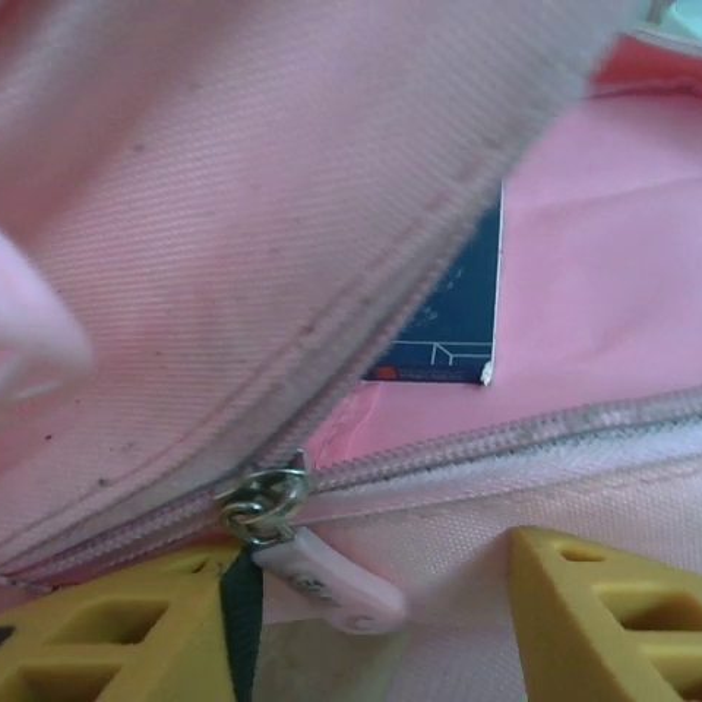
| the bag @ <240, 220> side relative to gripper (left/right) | left |
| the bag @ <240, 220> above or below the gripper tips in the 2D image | above |
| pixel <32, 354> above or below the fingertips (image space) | above |
